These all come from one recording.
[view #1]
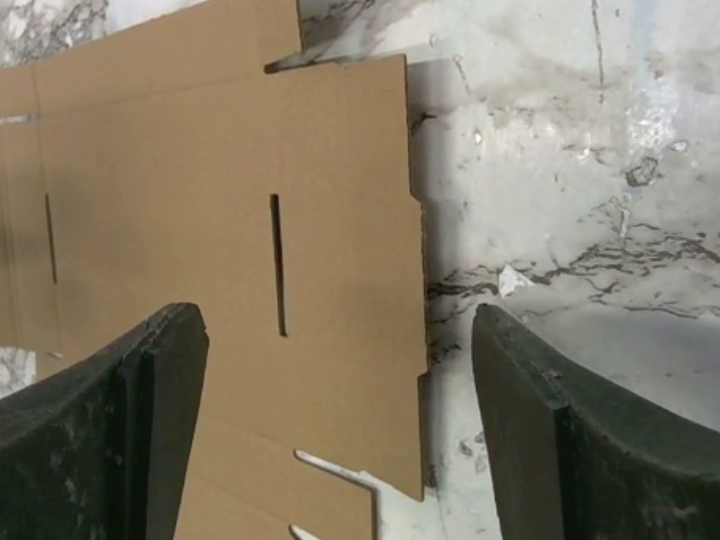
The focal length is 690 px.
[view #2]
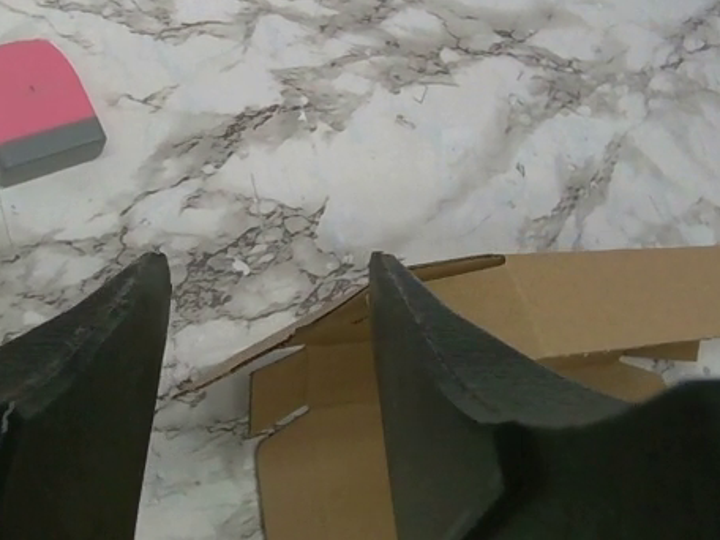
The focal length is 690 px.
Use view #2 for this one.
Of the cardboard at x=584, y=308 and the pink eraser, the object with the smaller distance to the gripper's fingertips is the cardboard.
